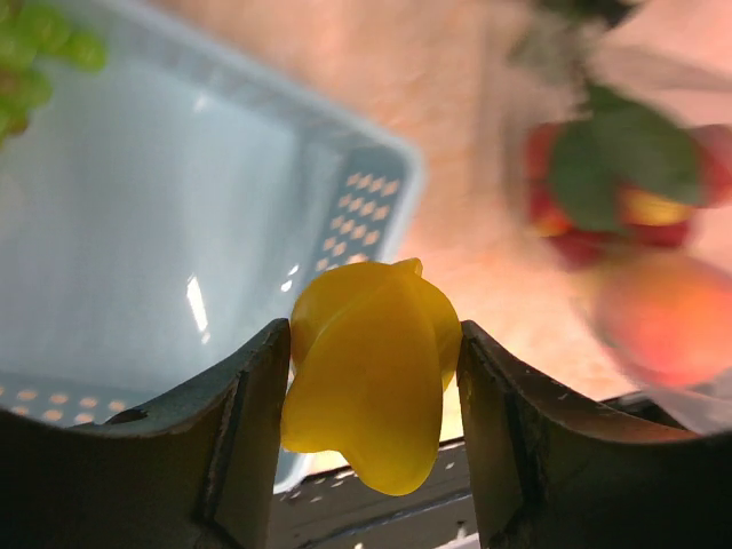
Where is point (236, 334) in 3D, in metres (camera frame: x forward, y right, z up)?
(0.302, -0.092, -0.040)

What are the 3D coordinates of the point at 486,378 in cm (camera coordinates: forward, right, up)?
(10.4, 2.7, -2.4)

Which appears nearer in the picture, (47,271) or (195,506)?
(195,506)

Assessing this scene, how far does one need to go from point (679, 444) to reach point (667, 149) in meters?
0.23

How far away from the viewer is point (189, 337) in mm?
289

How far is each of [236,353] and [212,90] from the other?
0.654 feet

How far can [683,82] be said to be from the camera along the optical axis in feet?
1.39

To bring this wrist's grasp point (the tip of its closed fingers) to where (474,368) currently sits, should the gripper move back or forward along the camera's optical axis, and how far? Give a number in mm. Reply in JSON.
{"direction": "back", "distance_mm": 32}

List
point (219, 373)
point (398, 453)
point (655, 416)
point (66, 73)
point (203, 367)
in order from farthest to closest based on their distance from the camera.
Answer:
point (655, 416), point (203, 367), point (66, 73), point (398, 453), point (219, 373)

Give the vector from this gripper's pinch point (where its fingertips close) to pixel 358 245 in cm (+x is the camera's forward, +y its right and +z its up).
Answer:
(11.7, -0.9, 3.7)

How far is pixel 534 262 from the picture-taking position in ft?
1.33

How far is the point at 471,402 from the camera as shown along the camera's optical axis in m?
0.12

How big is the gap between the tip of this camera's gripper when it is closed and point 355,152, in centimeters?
17.0

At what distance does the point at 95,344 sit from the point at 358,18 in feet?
0.85

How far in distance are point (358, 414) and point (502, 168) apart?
0.958 feet

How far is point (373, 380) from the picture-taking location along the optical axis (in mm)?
122

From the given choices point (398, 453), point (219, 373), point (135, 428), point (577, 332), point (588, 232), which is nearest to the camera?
point (135, 428)

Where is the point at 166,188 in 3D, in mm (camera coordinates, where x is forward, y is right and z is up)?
(261, -121, 51)

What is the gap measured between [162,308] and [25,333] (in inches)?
2.82

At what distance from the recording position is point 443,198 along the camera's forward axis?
0.35 metres

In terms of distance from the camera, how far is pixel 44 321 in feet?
0.82

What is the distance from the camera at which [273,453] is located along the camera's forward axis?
0.398 feet

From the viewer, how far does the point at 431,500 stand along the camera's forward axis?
42.8cm

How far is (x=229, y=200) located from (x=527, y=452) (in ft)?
0.80

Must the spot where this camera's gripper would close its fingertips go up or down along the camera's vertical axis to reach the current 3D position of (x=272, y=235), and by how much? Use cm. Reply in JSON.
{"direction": "up", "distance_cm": 4.6}

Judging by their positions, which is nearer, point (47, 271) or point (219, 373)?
point (219, 373)

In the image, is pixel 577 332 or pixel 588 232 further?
pixel 577 332
